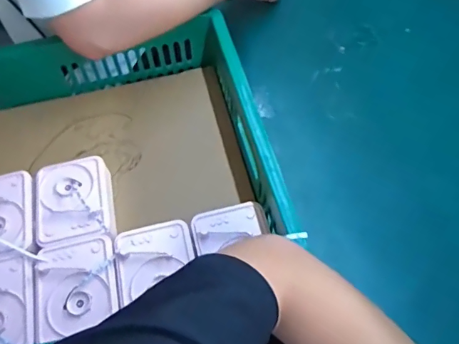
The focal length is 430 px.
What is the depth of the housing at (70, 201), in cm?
60.3
